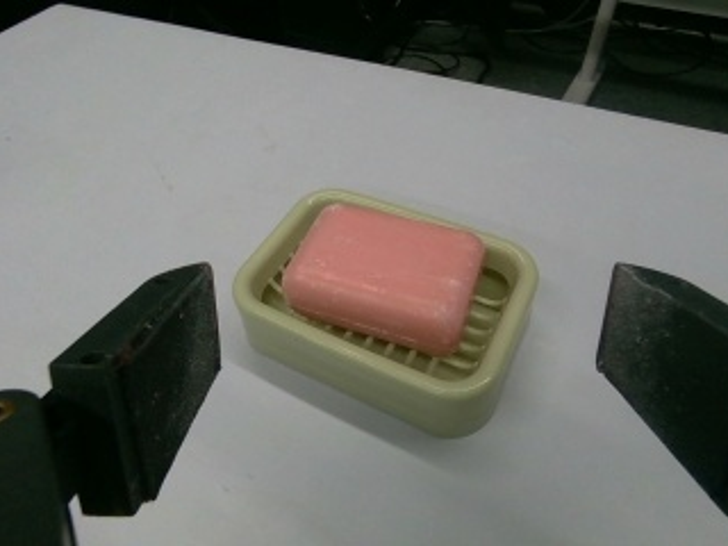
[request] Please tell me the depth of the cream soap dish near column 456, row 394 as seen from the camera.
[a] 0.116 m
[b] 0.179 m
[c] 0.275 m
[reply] b
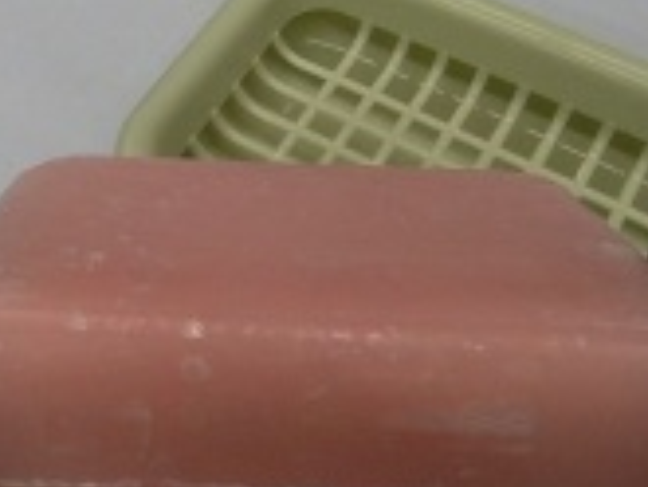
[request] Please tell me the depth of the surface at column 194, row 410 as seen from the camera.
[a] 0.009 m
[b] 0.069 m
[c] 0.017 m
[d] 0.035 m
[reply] b
